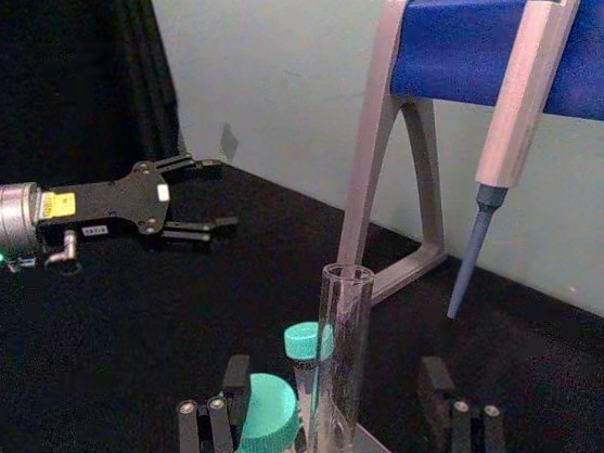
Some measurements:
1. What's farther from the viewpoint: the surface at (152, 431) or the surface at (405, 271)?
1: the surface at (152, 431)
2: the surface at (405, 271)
2
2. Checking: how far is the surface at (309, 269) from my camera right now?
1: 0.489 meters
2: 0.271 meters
1
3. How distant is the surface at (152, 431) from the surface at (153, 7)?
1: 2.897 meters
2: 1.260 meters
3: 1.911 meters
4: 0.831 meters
4
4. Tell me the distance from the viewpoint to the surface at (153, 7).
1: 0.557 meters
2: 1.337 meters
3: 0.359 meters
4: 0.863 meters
4
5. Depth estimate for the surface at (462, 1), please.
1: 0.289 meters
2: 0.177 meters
1
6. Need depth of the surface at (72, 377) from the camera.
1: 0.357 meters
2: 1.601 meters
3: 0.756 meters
1
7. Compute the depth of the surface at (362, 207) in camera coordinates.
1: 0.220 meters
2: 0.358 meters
2
